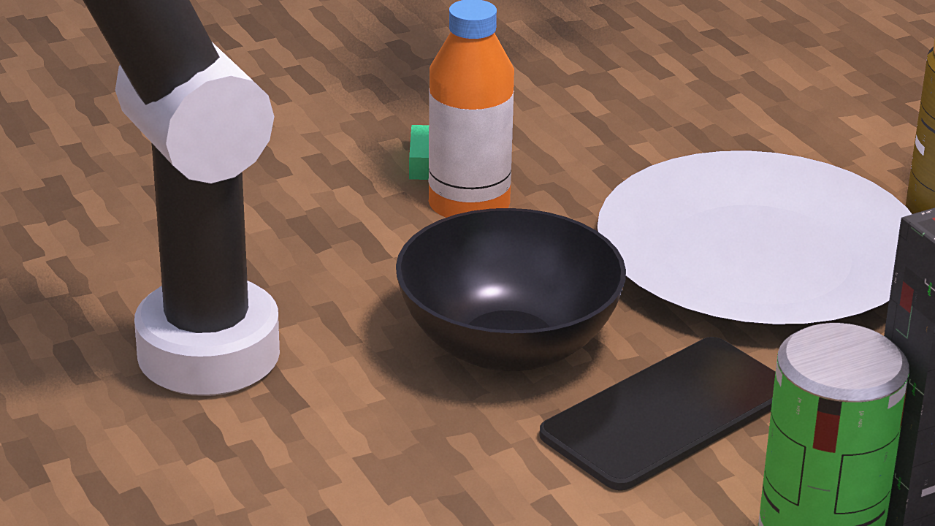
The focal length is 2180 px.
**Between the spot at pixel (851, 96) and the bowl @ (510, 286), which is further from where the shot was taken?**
the spot at pixel (851, 96)

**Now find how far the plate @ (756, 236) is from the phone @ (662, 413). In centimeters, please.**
21 cm

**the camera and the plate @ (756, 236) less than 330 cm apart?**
yes

